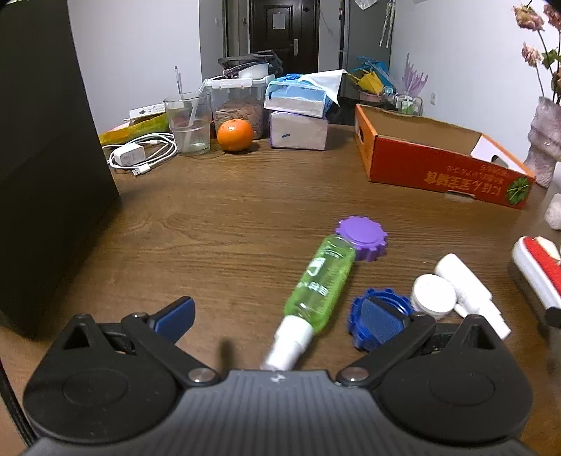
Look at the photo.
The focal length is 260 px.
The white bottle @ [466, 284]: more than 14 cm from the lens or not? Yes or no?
Yes
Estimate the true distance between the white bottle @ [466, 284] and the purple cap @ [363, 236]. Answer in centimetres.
My estimate is 11.1 cm.
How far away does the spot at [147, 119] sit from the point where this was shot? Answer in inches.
Approximately 19.7 in.
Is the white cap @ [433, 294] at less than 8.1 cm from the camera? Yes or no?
No
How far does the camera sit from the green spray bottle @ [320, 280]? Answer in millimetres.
188 mm, roughly.
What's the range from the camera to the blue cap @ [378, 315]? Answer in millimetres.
117 mm, roughly.
